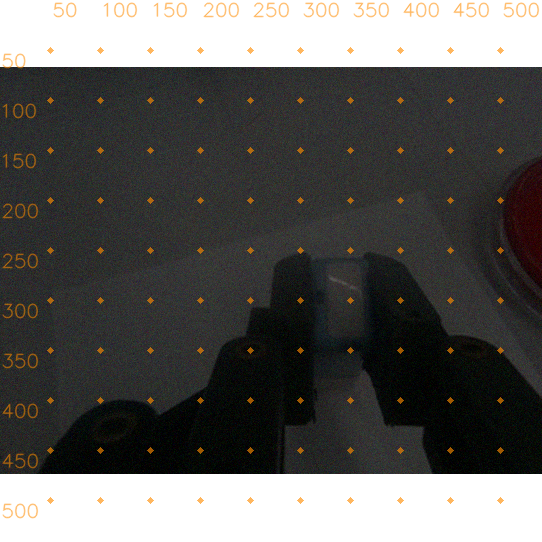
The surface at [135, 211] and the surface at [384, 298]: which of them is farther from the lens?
The surface at [135, 211].
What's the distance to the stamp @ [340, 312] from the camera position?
About 3.5 inches.
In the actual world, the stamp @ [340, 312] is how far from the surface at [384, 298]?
About 0.5 inches.
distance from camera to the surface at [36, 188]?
About 6.8 inches.
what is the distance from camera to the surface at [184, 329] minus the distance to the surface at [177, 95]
About -2.2 inches.
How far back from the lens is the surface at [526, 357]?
About 4.9 inches.
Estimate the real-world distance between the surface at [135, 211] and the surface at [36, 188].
About 1.8 inches.
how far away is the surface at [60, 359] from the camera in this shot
About 5.4 inches.
